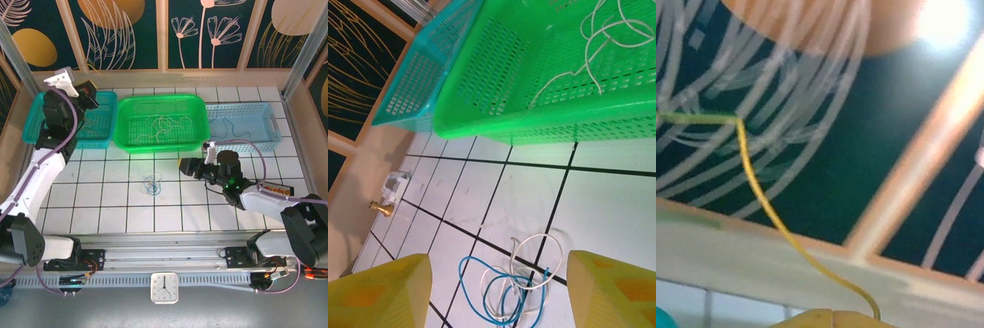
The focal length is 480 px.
### Estimate, in the real 3D scene, the distance from the spot at (817, 32) to the spot at (968, 319).
[A] 148 centimetres
[B] 46 centimetres
[C] 83 centimetres
[B]

### How far away from the viewer does the spot at (847, 138) sit?
[A] 47 centimetres
[B] 161 centimetres
[C] 87 centimetres
[A]

### What's the 3D distance the spot at (658, 147) to the spot at (836, 203)?
[A] 9 centimetres
[B] 4 centimetres
[C] 19 centimetres
[D] 2 centimetres
[C]

### quick check: the spot at (658, 147) or the spot at (836, 203) closer to cam?
[A] the spot at (658, 147)
[B] the spot at (836, 203)
[A]

### For this image, determine the depth of the spot at (968, 319).
[A] 42 centimetres
[B] 66 centimetres
[B]

### am i right that the spot at (703, 181) is further from camera than the spot at (817, 32)
[A] No
[B] Yes
[B]

### Estimate how far the spot at (703, 181) lies from the spot at (847, 138) in the physical scene.
[A] 32 centimetres
[B] 15 centimetres
[C] 7 centimetres
[B]

